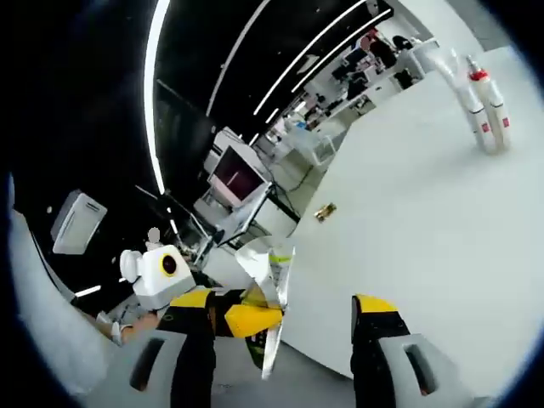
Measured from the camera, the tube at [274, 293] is 12.5 centimetres away.
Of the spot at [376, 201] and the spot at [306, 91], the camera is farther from the spot at [306, 91].
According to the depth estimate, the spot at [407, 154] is 33.9 centimetres from the camera.
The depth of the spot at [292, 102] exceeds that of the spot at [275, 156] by 150.0 centimetres.
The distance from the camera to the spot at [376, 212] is 31.7 centimetres.
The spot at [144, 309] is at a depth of 13.6 centimetres.
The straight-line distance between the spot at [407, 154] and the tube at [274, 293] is 42.3 centimetres.
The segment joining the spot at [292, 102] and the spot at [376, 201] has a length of 587.6 centimetres.
